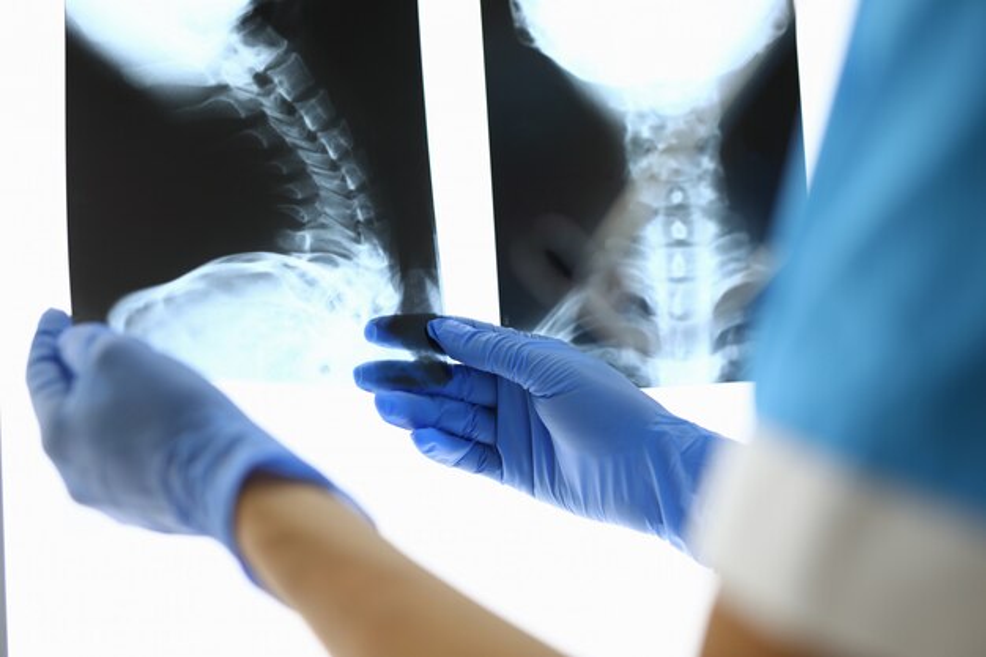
Question: What distance is the blue nitrile glove @ (544,423) from the camera at? I need it in inches.
Answer: 30.0 inches

